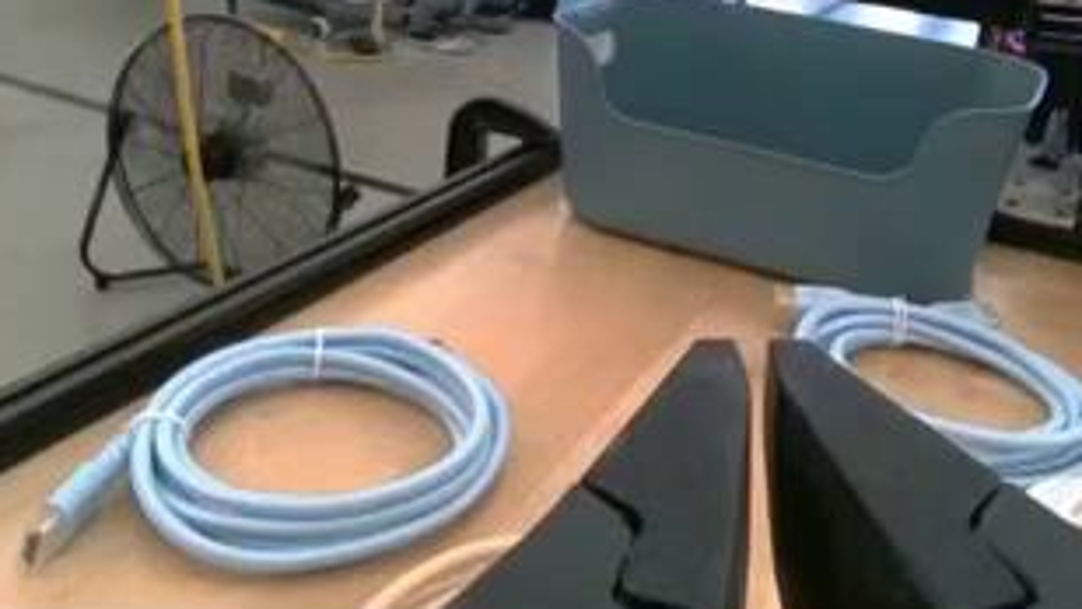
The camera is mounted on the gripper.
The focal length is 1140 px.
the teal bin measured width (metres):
0.240
